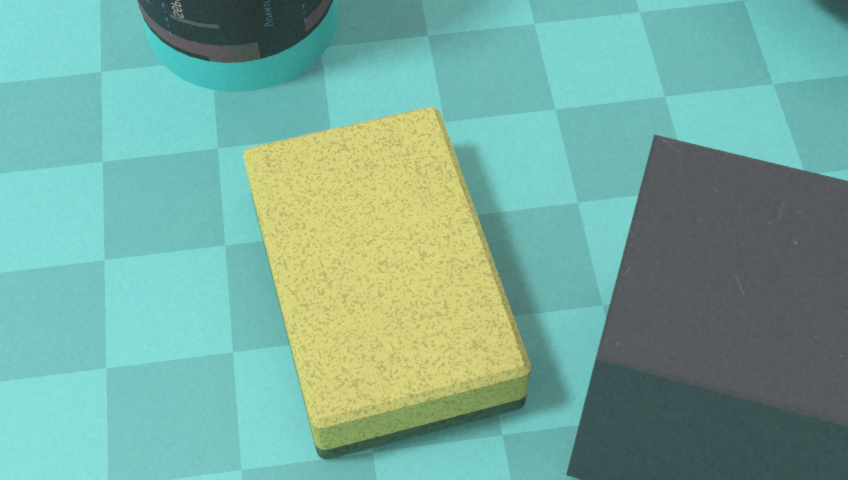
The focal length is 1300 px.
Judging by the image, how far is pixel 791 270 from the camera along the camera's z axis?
0.996 ft

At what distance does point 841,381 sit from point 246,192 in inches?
7.57

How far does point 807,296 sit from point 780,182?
3.2cm

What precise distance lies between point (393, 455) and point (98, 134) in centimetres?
14.5

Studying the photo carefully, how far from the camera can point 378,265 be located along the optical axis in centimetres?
36.1

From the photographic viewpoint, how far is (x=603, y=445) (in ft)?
1.085

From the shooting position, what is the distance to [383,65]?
1.407 feet

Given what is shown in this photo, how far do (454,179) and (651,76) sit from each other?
0.091m

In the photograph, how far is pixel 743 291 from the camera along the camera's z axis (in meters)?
0.301

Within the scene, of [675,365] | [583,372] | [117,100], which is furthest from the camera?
[117,100]

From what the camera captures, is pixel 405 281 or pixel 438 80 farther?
pixel 438 80

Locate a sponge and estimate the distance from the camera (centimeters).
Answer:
[385, 282], 35.8 centimeters

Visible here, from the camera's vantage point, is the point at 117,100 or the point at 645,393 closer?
the point at 645,393

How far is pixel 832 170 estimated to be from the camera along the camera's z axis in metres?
0.407

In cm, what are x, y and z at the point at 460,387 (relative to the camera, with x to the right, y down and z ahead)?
(1.0, 3.9, 34.3)

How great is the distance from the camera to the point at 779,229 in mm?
309

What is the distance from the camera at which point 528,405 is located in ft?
1.200

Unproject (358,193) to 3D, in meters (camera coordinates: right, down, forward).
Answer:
(-0.019, -0.013, 0.373)
